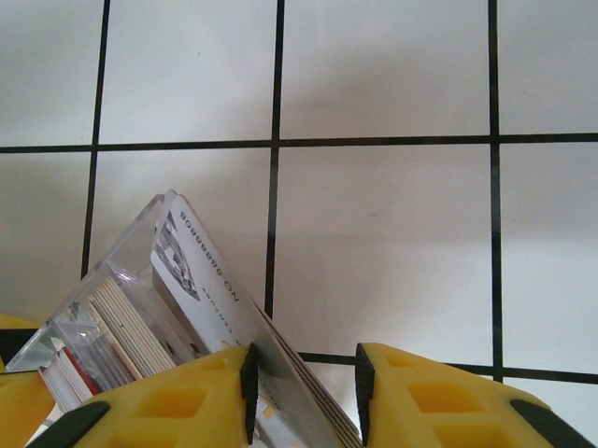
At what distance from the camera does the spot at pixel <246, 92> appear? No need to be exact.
7 in

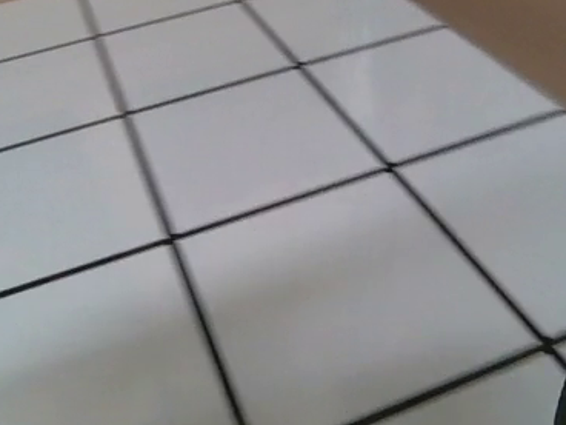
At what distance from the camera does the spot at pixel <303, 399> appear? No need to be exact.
8 in

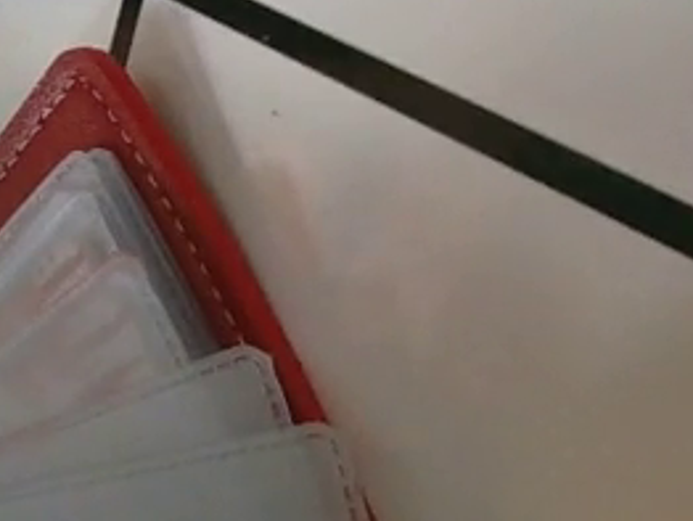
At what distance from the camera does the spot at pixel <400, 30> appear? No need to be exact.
4 in

